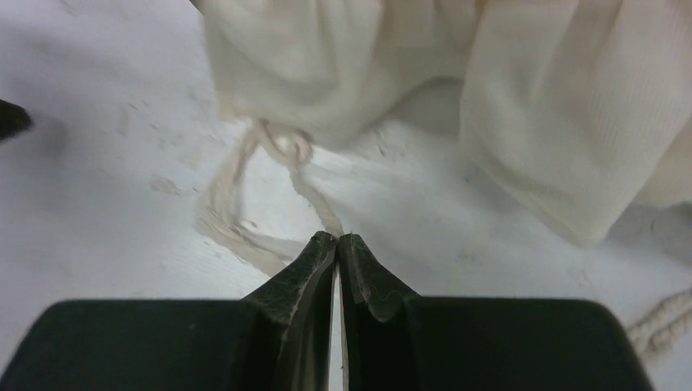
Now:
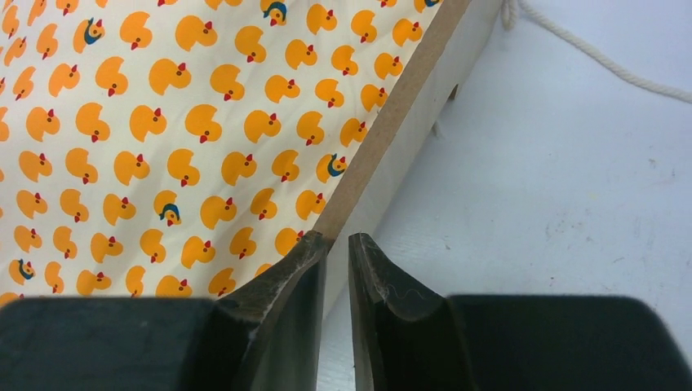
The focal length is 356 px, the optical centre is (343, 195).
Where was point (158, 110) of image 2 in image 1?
out of view
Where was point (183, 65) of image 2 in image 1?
out of view
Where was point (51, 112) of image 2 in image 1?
out of view
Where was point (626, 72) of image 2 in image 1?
out of view
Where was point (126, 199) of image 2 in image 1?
out of view
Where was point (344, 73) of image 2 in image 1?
out of view
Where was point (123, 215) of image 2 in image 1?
out of view
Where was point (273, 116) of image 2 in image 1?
out of view
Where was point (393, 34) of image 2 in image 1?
out of view
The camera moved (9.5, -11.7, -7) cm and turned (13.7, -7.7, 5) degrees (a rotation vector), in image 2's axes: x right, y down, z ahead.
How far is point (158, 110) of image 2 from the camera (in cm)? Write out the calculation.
Same point in image 1: out of view, so can't triangulate
Depth ~ 15.1 cm
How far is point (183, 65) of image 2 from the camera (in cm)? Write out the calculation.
Same point in image 1: out of view, so can't triangulate
Depth ~ 15.0 cm
